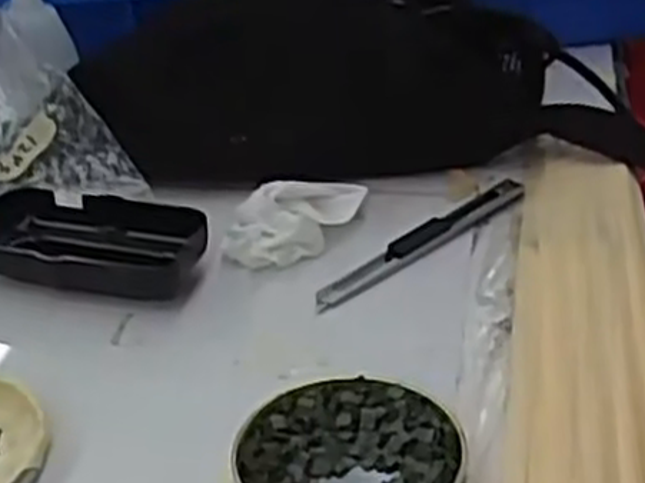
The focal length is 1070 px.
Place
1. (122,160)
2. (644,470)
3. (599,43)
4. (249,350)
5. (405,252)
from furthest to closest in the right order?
1. (599,43)
2. (122,160)
3. (405,252)
4. (249,350)
5. (644,470)

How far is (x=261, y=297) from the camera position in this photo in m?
0.469

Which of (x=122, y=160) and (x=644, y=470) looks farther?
(x=122, y=160)

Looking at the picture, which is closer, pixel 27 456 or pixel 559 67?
pixel 27 456

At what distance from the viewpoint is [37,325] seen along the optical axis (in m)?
0.470

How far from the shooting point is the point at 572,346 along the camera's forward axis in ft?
1.370

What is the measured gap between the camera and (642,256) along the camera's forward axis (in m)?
0.472

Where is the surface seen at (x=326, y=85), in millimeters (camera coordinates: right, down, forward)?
(2, -82, 564)

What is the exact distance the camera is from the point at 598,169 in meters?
0.551

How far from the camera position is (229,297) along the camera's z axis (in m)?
0.470

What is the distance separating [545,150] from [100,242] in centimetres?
23.1

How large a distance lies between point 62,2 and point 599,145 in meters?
0.319

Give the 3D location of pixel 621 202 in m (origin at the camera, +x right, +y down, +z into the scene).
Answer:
(0.145, -0.019, 0.516)

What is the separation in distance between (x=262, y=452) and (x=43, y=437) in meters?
0.080

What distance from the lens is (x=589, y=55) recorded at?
684 mm

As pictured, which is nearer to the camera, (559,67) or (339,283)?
(339,283)

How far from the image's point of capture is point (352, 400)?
39.5 cm

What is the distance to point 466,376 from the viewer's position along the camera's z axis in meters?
0.418

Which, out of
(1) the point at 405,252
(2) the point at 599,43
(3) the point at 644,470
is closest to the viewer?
(3) the point at 644,470

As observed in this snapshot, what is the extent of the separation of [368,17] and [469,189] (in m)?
0.100

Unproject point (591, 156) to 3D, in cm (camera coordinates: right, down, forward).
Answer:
(14.0, -4.4, 55.6)

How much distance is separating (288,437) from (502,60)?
26.6 cm
